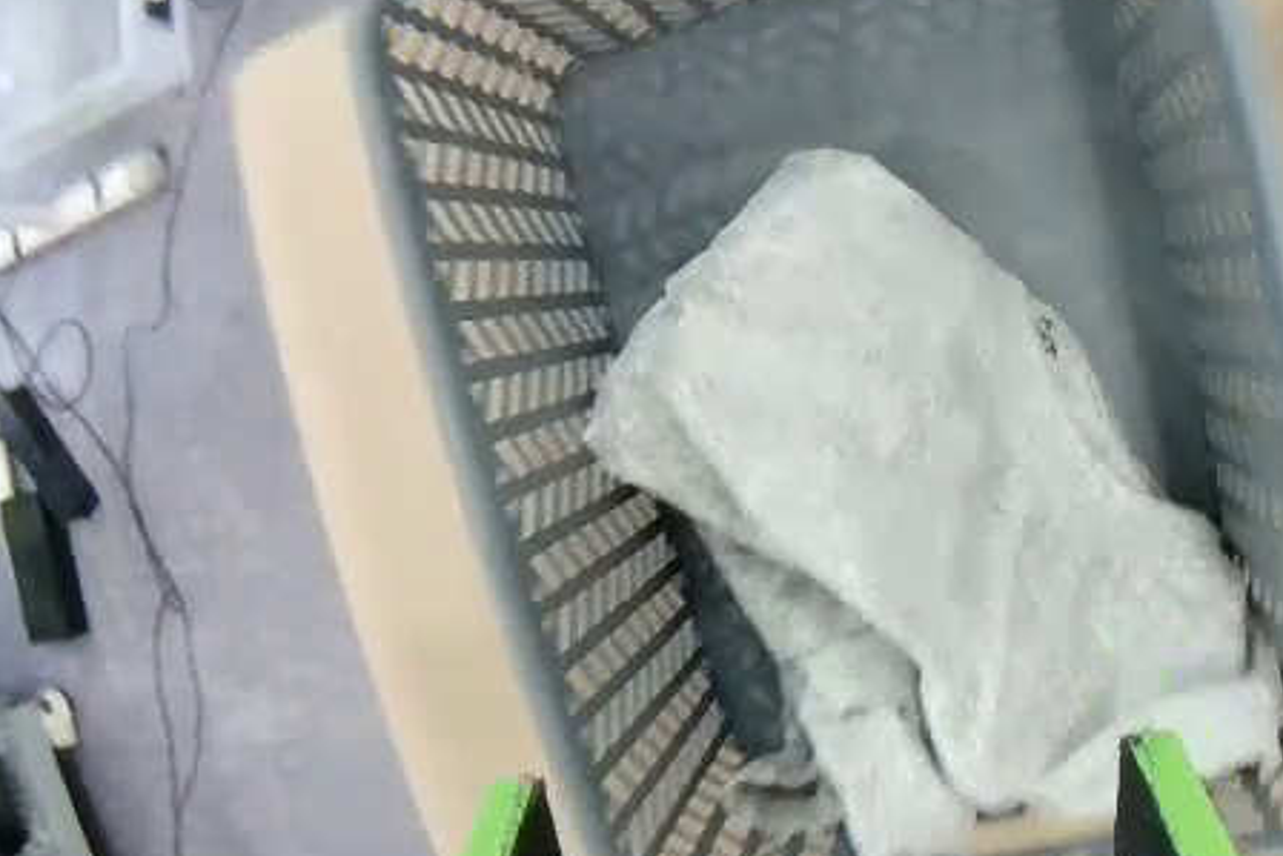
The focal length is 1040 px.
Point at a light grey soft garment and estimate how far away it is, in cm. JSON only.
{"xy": [975, 591], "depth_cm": 28.9}
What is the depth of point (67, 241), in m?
1.431
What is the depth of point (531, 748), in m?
0.430
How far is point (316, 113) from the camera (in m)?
0.390
